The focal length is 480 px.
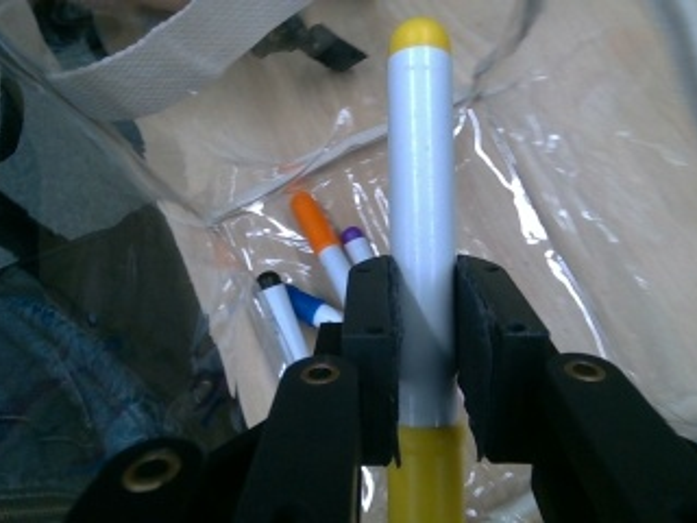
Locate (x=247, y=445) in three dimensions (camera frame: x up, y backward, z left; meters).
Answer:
(-0.027, -0.069, 0.014)

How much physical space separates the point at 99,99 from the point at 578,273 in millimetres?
266

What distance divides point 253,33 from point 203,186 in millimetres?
158

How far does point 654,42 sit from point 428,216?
31.4 cm

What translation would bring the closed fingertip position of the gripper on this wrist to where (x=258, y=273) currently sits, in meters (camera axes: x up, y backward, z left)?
(-0.001, -0.193, 0.073)

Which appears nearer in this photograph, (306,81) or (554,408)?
(554,408)

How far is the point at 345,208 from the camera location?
308mm

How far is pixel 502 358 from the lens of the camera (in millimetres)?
75

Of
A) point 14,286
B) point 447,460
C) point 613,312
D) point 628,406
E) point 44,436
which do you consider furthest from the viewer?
point 14,286

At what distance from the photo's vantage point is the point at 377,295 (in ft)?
0.294

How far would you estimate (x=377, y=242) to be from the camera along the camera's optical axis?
30.2cm

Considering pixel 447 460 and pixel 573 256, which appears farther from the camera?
pixel 573 256

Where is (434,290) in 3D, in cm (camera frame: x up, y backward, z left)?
(-0.7, -10.5, -2.0)

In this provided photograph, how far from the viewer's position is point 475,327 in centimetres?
8.6

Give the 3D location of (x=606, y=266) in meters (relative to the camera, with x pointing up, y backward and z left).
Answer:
(-0.003, -0.286, -0.163)

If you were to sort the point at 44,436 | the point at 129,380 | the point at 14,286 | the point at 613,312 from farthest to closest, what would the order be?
the point at 14,286 → the point at 129,380 → the point at 44,436 → the point at 613,312

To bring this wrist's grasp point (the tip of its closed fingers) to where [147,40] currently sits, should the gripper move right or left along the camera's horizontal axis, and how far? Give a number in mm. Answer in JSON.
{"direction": "left", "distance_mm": 77}

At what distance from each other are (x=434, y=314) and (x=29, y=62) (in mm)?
123

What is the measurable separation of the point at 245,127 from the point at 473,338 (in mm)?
275

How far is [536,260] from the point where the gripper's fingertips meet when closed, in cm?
20.7

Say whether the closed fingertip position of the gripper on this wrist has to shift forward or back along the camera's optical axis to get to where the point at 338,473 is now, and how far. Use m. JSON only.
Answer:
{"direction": "back", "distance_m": 0.058}

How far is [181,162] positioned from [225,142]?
32 mm

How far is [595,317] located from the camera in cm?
28.2

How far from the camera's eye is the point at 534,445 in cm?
7.6

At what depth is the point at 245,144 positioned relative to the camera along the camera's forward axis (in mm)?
323

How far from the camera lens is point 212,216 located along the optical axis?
0.311 metres

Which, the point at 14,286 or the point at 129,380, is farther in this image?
the point at 14,286
